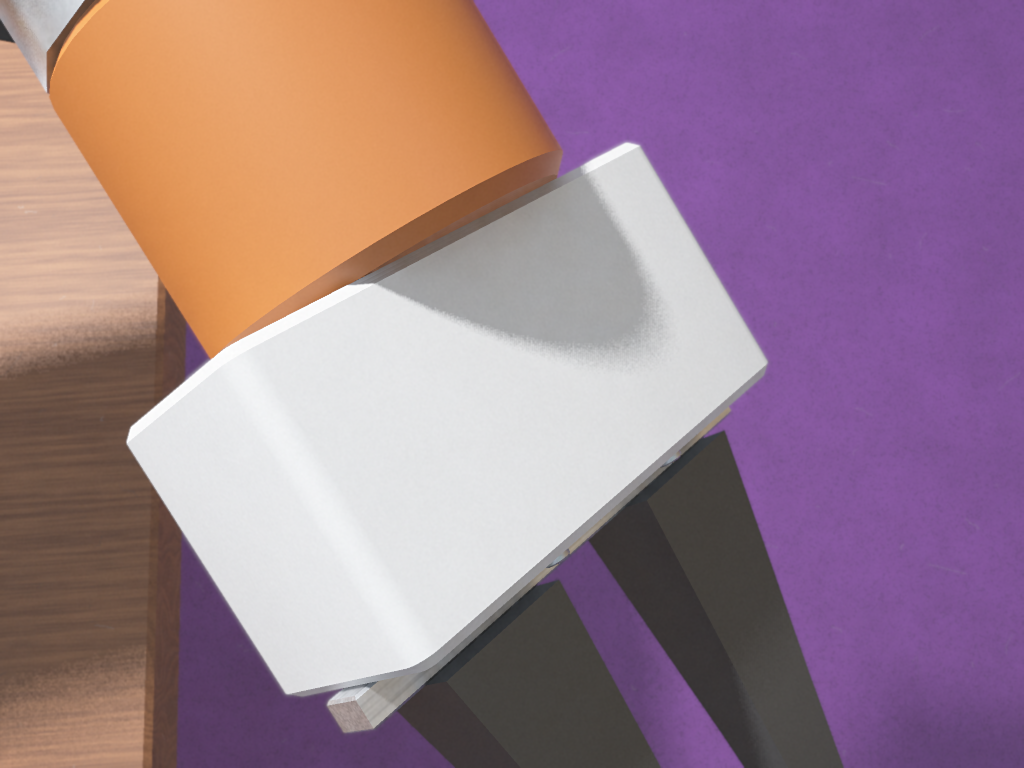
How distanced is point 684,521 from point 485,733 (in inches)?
2.34

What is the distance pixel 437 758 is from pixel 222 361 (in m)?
0.824

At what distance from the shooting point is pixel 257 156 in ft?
0.540

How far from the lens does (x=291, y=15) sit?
164 millimetres

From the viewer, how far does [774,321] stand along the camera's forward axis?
3.429 ft

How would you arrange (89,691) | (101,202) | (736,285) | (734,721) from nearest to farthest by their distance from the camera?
(734,721), (89,691), (101,202), (736,285)

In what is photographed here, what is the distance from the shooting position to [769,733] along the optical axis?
0.212 meters

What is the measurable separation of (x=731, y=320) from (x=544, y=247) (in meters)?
0.045

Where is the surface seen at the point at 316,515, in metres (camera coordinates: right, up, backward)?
(-0.027, -0.018, -0.154)

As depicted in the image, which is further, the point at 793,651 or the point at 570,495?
the point at 793,651

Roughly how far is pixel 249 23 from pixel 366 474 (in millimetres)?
68

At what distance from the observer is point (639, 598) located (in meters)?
0.219

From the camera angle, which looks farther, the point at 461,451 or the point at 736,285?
the point at 736,285

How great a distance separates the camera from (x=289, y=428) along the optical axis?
153 millimetres

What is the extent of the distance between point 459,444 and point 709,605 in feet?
0.227

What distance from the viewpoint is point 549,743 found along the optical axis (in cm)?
17.9

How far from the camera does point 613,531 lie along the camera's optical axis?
0.706 feet

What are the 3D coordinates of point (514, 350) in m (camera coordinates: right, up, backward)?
(0.000, 0.005, -0.181)

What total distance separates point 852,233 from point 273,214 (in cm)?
98.7

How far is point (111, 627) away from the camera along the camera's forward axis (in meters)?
0.326

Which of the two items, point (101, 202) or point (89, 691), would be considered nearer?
point (89, 691)

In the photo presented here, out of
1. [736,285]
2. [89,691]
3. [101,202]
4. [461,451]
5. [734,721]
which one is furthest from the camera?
[736,285]

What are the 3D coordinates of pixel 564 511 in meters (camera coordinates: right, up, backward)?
(0.008, -0.020, -0.177)
